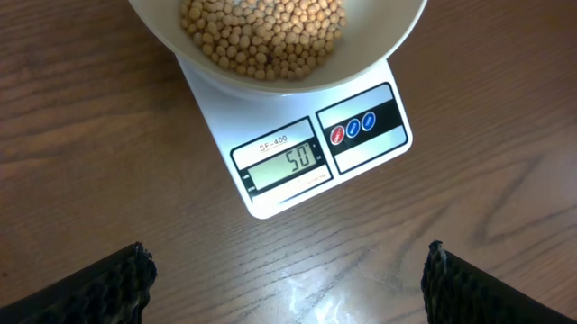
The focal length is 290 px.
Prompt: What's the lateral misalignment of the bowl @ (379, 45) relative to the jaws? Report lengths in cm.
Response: right 5.1 centimetres

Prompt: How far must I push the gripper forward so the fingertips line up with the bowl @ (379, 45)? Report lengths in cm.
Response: 10.9 centimetres

